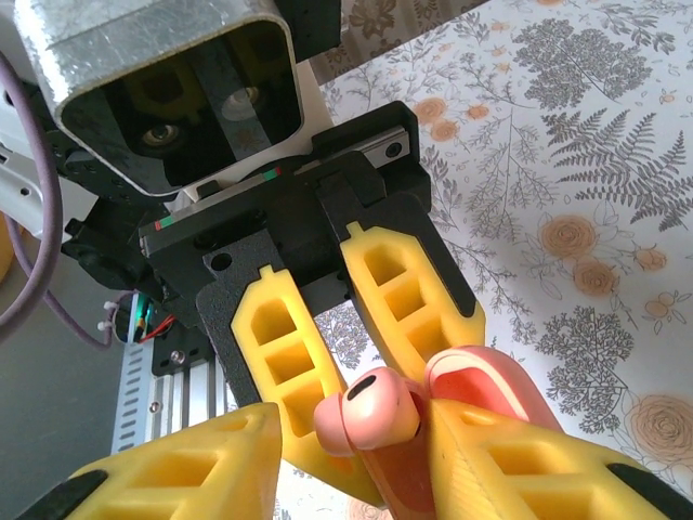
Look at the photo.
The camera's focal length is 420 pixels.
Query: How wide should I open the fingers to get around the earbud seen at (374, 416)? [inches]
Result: 0.5 in.
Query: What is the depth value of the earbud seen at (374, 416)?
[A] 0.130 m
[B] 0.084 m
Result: [B]
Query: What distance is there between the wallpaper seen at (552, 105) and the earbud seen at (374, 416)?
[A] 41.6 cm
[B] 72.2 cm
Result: [A]
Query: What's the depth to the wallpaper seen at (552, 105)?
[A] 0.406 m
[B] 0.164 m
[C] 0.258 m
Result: [A]
